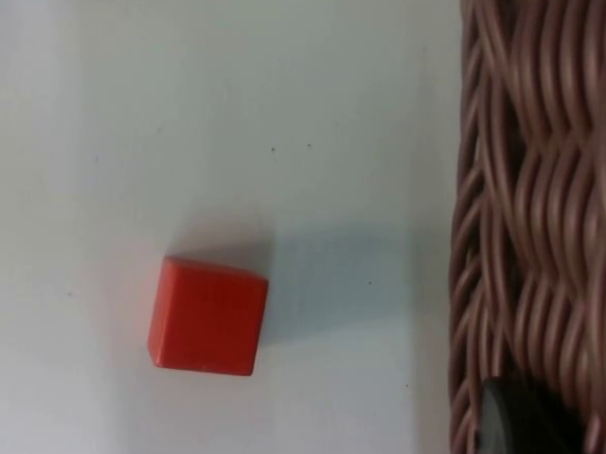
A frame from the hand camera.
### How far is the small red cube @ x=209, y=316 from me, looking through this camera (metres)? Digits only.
0.19

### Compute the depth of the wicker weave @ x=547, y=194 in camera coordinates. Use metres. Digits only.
0.14

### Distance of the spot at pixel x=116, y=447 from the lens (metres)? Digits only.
0.20

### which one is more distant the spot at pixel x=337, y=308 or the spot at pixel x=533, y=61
spot at pixel x=337, y=308

